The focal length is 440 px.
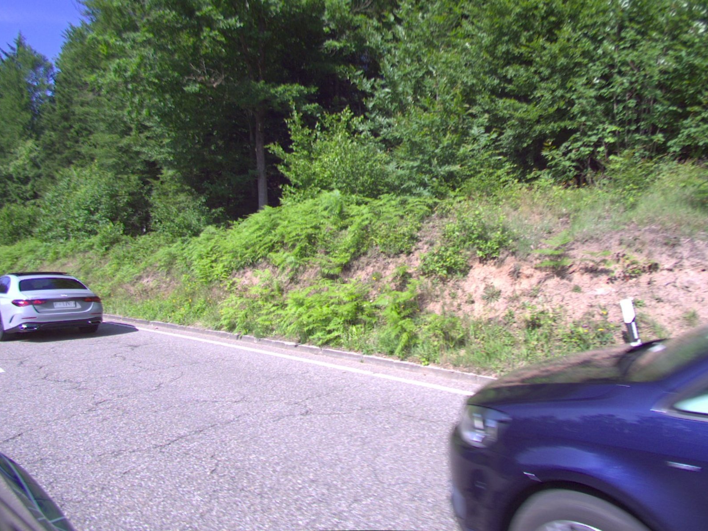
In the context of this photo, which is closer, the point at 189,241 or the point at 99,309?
the point at 99,309

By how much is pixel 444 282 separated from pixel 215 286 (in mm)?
7511

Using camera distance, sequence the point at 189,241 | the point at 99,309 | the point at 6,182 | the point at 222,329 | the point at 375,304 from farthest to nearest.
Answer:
1. the point at 6,182
2. the point at 189,241
3. the point at 222,329
4. the point at 99,309
5. the point at 375,304

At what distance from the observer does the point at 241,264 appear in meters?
13.0

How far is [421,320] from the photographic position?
23.9 feet

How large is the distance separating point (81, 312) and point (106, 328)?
1.82 feet

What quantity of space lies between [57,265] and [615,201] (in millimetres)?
26942

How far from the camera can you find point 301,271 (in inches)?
417

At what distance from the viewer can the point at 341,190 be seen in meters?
12.0

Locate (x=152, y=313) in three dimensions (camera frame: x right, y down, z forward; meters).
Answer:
(-6.01, 1.39, 13.44)

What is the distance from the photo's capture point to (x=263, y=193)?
22604 mm

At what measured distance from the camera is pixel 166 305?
13634 mm

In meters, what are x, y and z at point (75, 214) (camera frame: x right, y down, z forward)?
(-16.66, -2.96, 27.14)

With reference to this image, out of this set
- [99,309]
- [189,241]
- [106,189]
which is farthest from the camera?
[106,189]

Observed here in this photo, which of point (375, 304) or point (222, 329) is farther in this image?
point (222, 329)

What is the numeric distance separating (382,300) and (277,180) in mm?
15969

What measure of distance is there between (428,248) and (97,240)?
25928 mm

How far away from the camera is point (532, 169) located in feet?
38.1

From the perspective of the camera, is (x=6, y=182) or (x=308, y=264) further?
(x=6, y=182)

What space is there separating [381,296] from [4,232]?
41.3 m

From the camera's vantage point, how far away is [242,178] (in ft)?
69.9

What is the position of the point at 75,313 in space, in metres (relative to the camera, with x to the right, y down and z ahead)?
(-5.34, 0.90, 8.70)

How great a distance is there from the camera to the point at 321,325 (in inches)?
346
